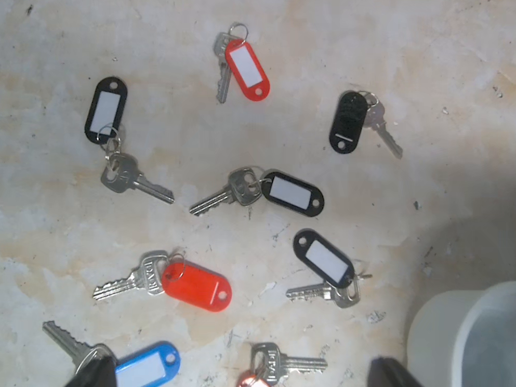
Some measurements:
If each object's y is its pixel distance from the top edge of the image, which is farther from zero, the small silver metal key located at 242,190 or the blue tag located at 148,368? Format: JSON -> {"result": "the blue tag"}
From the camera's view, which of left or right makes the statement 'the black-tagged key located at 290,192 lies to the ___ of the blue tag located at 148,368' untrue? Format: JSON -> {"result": "left"}
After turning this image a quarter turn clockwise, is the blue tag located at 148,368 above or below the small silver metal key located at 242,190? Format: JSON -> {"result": "above"}
